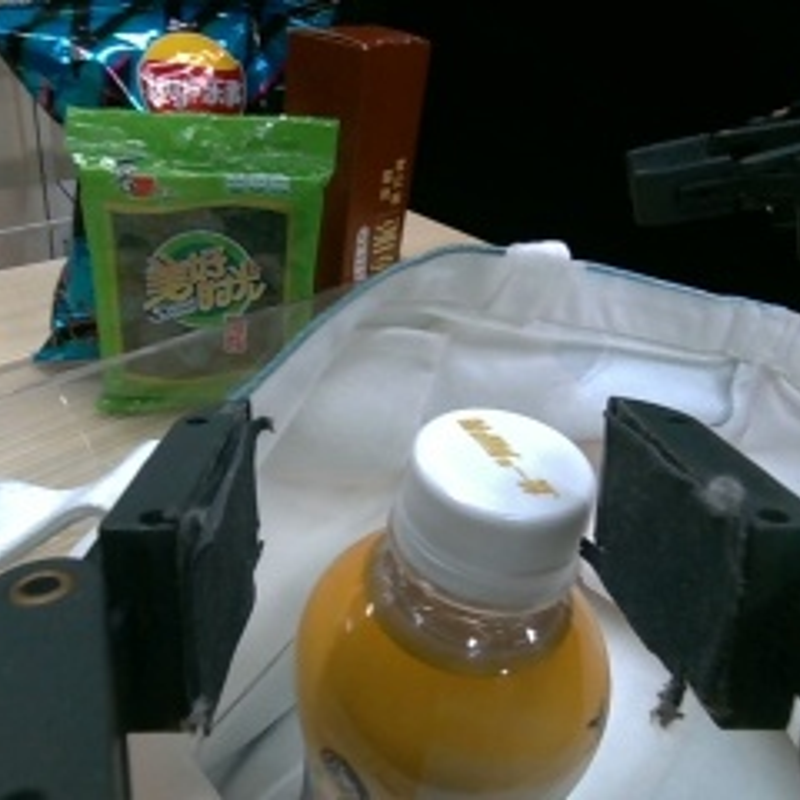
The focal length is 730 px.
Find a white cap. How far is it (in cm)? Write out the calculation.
Pixel: (495, 508)
Opposite edges: (405, 479), (579, 537)
Size in the image = sqrt((579 - 405)**2 + (537 - 479)**2) = 183 px
True size ~ 2.8 cm
Distance = focal length * true size / size in the image = 730 * 2.8 / 183 = 11.2 cm
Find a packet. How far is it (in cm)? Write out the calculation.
Pixel: (205, 185)
Opposite edges: (92, 259), (316, 268)
Size in the image = sqrt((316 - 92)**2 + (268 - 259)**2) = 224 px
True size ~ 10.4 cm
Distance = focal length * true size / size in the image = 730 * 10.4 / 224 = 33.9 cm
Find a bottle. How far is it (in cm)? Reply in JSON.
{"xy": [448, 641], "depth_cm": 11.7}
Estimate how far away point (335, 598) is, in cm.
13.8
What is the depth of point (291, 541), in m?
0.31
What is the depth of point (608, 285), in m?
0.28
